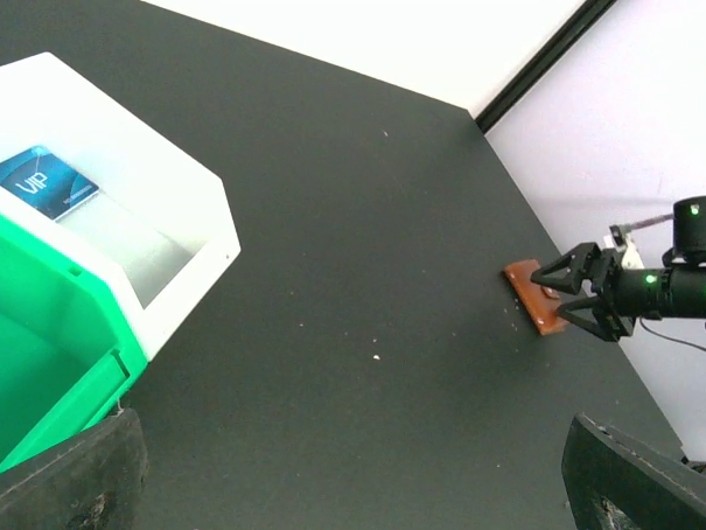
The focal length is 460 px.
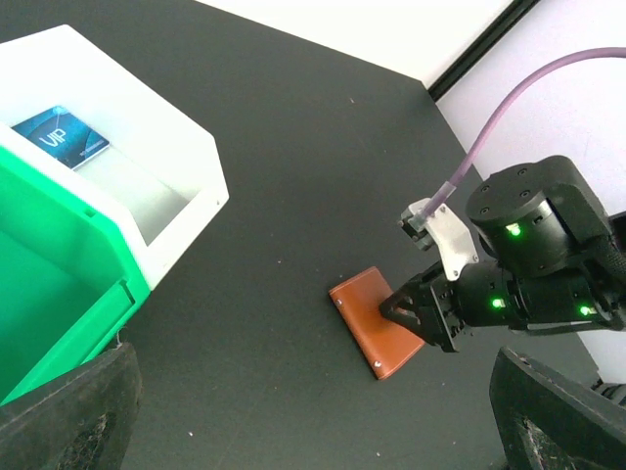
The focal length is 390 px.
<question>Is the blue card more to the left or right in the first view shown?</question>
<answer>Left.</answer>
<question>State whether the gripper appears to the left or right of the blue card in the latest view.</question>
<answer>Right.</answer>
